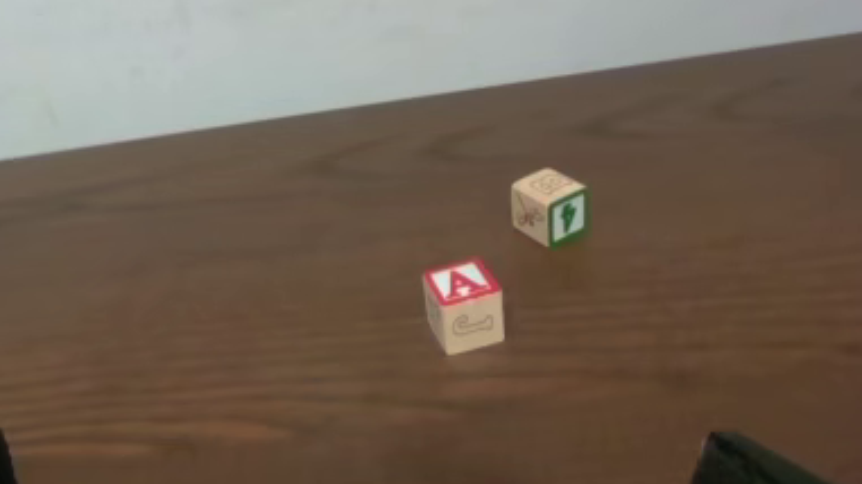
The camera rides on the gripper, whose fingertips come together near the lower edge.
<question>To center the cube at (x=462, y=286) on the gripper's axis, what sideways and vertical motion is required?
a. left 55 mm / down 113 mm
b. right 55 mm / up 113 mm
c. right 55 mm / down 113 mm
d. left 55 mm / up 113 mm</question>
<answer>c</answer>
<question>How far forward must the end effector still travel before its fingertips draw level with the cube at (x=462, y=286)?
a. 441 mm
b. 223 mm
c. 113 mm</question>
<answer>b</answer>
